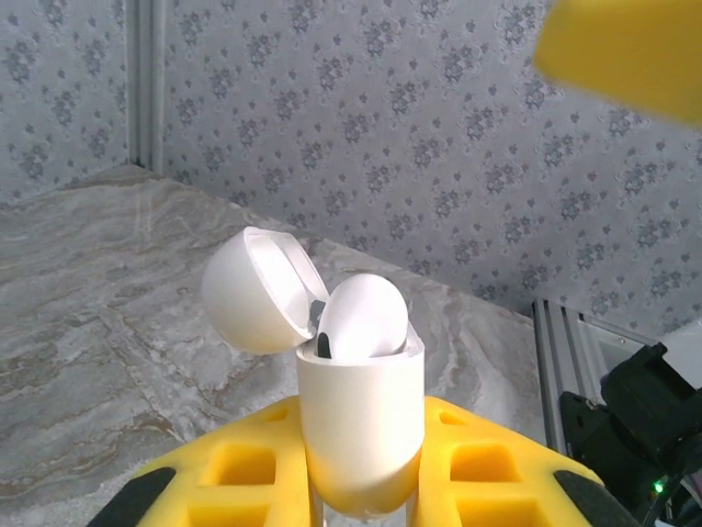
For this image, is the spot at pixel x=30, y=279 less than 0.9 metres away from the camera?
yep
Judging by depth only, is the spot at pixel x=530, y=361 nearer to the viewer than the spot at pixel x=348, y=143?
yep
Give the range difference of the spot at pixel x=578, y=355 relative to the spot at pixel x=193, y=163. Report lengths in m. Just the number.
-0.176
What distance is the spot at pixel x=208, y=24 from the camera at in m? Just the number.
0.653
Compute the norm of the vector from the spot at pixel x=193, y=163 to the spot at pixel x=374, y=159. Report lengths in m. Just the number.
0.337
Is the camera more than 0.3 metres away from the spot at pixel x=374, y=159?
yep
